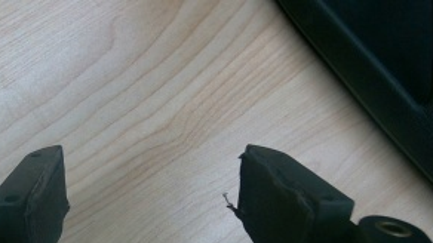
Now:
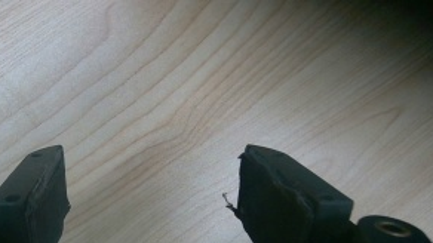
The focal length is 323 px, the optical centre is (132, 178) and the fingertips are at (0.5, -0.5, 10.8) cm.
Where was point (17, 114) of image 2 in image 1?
[27, 116]
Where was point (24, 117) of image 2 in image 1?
[34, 119]
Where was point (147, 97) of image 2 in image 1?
[148, 102]
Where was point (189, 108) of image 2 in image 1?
[186, 113]
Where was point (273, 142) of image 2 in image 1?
[267, 144]
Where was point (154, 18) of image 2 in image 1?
[156, 30]
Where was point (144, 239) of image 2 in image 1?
[143, 234]
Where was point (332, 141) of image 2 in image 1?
[321, 145]
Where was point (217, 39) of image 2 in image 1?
[213, 50]
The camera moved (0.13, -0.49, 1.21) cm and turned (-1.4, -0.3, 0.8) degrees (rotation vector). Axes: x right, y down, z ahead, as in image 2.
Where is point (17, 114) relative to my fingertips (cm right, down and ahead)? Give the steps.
In image 1: (27, 116)
Lens distortion: small
Corrected for the turn = (27, 116) rotated by (1.4, 0.3, -0.8) degrees = (27, 109)
Disparity in x = 27 − 17 = 10 px
Pixels from centre = 27 − 132 = -105 px
Depth = (focal length × move right − pixels from centre × move ahead) ÷ disparity = (323 × 0.13 − (-105) × 1.21) ÷ 10 = (41.99 − (-127.05)) ÷ 10 = 169.04 ÷ 10 = 16.9 cm
Right of the camera = (x − centre x) × depth ÷ focal length = (17 − 132) × 16.9 ÷ 323 = -6.0 cm
Down from the camera = (y − centre y) × depth ÷ focal length = (114 − 178) × 16.9 ÷ 323 = -3.3 cm
Offset = (right, down, depth) − fingertips = (-6.0, -3.3, 16.9) − (0.5, -0.5, 10.8) = (-6.5, -2.8, 6.1) cm
Between the fingers? no
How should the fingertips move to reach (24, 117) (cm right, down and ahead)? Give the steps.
In image 1: (34, 119)
Lens distortion: small, but the point shifts too little to triangulate reliably
Estimated depth ≈ 16.2 cm
Right of the camera = (x − centre x) × depth ÷ focal length = (24 − 132) × 16.2 ÷ 323 = -5.4 cm
Down from the camera = (y − centre y) × depth ÷ focal length = (117 − 178) × 16.2 ÷ 323 = -3.1 cm
Offset = (right, down, depth) − fingertips = (-5.4, -3.1, 16.2) − (0.5, -0.5, 10.8) = (-5.9, -2.6, 5.4) cm
Between the fingers? no
